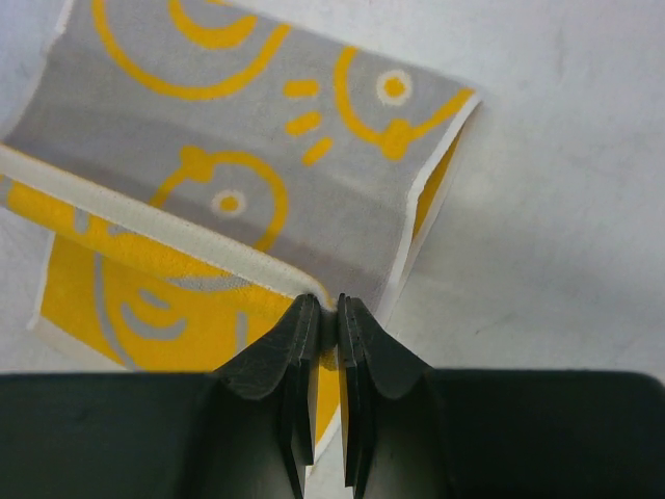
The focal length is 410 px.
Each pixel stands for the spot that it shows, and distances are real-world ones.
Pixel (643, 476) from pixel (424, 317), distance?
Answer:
about 224 mm
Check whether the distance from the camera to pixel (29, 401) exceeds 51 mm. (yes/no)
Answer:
no
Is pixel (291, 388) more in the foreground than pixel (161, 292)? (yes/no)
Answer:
yes
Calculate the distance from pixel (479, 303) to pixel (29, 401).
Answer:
about 237 mm
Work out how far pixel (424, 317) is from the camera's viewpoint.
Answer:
about 247 mm
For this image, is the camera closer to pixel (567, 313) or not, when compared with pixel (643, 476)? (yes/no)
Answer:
no
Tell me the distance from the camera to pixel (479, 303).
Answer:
about 240 mm
